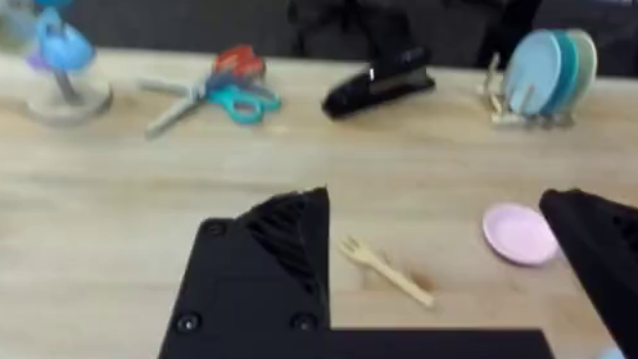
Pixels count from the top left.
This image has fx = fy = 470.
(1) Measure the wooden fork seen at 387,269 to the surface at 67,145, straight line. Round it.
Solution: Close to 41 cm.
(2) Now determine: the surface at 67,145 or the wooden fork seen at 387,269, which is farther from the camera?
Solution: The surface at 67,145 is farther.
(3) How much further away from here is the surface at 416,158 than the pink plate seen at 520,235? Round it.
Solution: My estimate is 8 cm.
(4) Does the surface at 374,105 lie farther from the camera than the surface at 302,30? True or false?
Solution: false
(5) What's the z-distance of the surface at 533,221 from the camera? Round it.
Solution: Depth: 52 cm.
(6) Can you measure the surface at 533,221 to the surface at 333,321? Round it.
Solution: I'd say 26 cm.
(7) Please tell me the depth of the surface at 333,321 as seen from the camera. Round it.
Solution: Maybe 44 cm.
